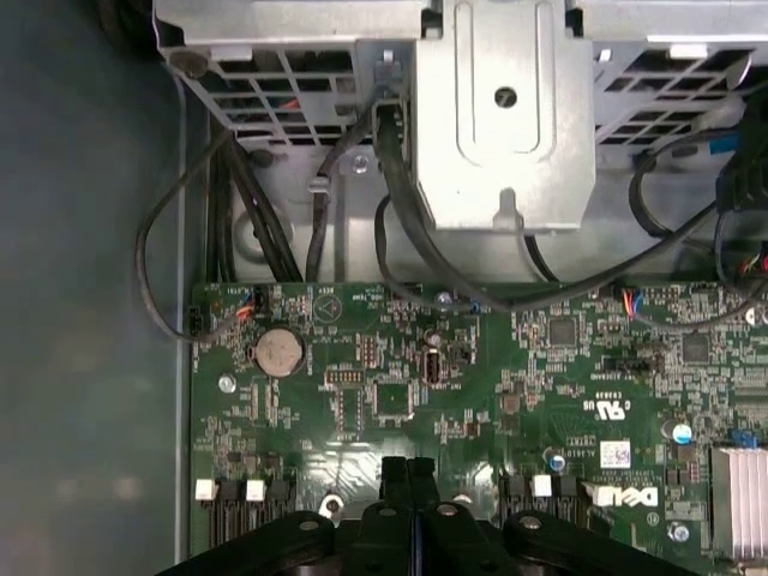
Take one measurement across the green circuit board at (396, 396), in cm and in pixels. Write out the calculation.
Real span ≈ 23.6 cm
Edge pixels: (193, 369), (730, 442)
Span in the image = √((730 − 193)² + (442 − 369)²) = 542 px
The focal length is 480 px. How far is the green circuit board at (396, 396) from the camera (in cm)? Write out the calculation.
Distance = focal length × real span ÷ span in the image = 480 × 23.6 ÷ 542 = 20.9 cm
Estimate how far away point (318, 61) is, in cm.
14.5
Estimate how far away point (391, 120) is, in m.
0.148
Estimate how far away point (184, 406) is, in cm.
20.4
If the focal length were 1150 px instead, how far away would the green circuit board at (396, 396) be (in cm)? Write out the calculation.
Distance = focal length × real span ÷ span in the image = 1150 × 23.6 ÷ 542 = 50.1 cm
